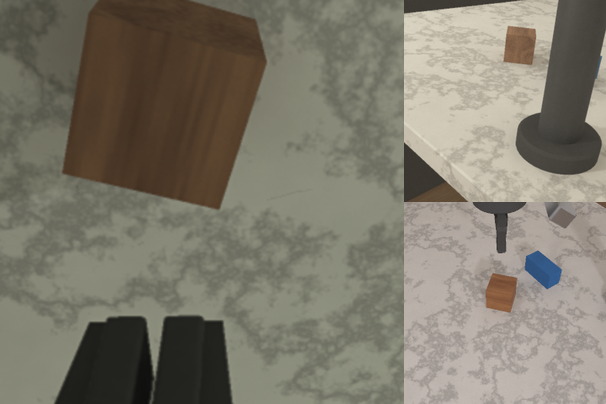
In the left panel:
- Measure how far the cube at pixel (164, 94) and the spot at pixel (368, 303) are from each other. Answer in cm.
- 15.2 centimeters
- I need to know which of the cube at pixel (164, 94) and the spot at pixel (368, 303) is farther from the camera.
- the spot at pixel (368, 303)
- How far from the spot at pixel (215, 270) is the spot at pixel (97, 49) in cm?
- 12.5 centimeters
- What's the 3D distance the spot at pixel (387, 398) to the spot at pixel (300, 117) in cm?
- 16.2 centimeters
